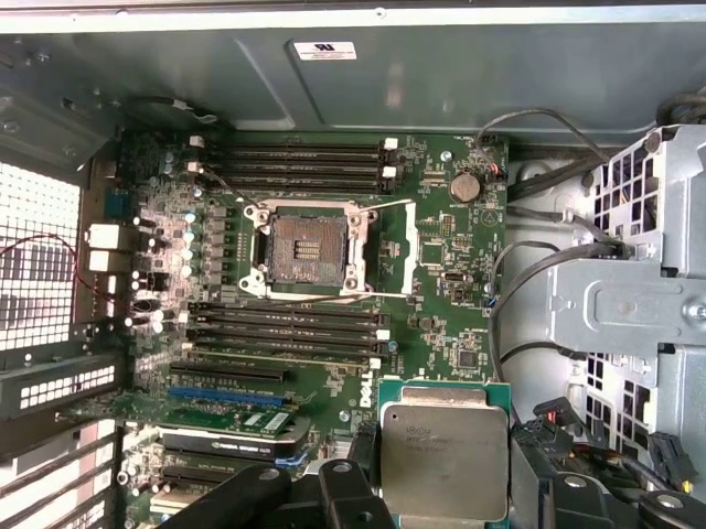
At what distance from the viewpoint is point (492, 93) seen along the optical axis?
0.255m

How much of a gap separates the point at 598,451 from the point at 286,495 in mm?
188

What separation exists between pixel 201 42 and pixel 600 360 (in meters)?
0.305

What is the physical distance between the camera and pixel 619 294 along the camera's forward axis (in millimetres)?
223

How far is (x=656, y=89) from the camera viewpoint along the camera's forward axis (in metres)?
0.237

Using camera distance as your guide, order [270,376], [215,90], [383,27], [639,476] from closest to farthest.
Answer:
[383,27]
[639,476]
[215,90]
[270,376]

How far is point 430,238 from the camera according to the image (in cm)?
31.7

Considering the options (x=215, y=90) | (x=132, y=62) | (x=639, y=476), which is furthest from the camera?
(x=215, y=90)

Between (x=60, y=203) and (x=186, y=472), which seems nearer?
(x=60, y=203)

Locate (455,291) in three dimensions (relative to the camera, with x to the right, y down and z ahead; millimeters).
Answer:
(74, 13, 311)

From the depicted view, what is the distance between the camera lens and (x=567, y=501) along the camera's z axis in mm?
98

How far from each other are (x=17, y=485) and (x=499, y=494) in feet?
0.891

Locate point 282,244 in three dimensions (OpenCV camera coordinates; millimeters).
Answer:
(-51, -22, 328)

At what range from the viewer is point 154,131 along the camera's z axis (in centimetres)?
34.3

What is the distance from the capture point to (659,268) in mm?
221

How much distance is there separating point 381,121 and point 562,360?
8.45 inches

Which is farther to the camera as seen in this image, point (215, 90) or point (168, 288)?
point (168, 288)

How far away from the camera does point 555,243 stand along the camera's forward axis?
32.0cm

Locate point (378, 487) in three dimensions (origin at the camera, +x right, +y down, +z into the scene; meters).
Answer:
(0.010, 0.075, 0.151)

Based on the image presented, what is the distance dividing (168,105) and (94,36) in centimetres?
8.2

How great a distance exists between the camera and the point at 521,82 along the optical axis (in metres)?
0.239

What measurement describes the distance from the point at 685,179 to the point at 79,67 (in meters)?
0.343
